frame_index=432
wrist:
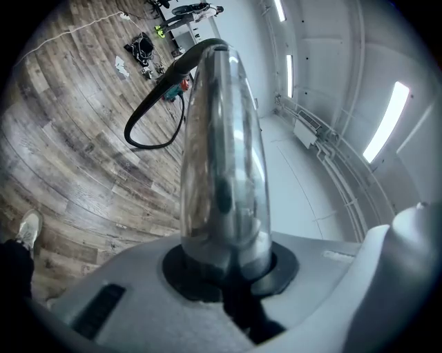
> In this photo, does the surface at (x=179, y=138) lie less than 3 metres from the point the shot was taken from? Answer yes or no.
Yes.
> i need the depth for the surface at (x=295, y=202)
1.98 metres.
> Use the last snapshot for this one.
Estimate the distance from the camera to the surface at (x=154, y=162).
0.98 metres.
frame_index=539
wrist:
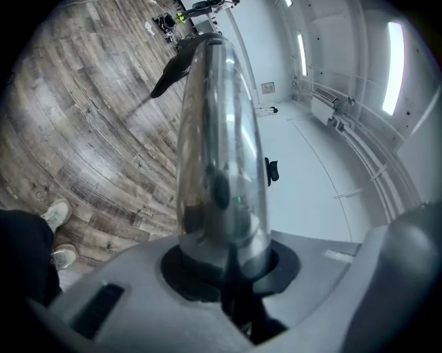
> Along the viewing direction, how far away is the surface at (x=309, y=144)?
1.94 metres.
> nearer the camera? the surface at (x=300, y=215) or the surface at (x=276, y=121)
The surface at (x=300, y=215).
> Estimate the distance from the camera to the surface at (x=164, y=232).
0.79 metres.
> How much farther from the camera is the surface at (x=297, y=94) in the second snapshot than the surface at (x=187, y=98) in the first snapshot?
0.71 metres.
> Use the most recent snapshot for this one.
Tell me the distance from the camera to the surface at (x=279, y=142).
2.26 metres.
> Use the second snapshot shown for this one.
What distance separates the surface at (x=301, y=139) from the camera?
2.08 metres.
